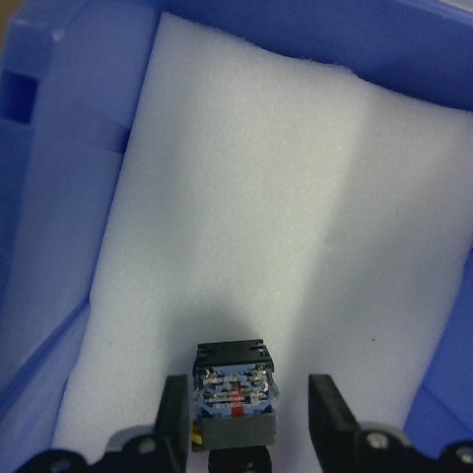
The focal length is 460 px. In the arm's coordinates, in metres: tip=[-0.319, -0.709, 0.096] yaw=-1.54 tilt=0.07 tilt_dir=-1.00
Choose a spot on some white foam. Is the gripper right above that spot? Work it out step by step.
White foam: pixel (298, 209)
Going straight down, the gripper lands at: (236, 363)
Offset right in the image ≈ 0.032 m
Offset up in the image ≈ 0.067 m
Image right, in the arm's axes = (cos(yaw), sin(yaw)) = (cos(-1.54), sin(-1.54)) = (0.031, -1.000)
Image up, in the arm's axes = (-sin(yaw), cos(yaw)) = (1.000, 0.031)
Move = offset right · image right + offset up · image up = 0.032 · (0.031, -1.000) + 0.067 · (1.000, 0.031) = (0.068, -0.030) m
Goal = tip + move = (-0.319, -0.709) + (0.068, -0.030) = (-0.251, -0.739) m
Distance to move = √(0.068² + (-0.030)²) = 0.074 m
Lined up (within 0.02 m)? 0.074 ≥ 0.02, so no
